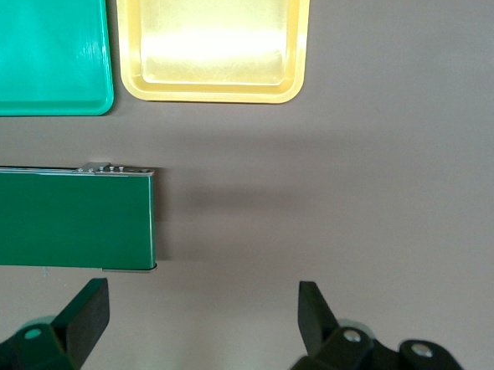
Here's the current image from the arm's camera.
Distance from the fingertips to the yellow tray near 210,34: 407 millimetres.
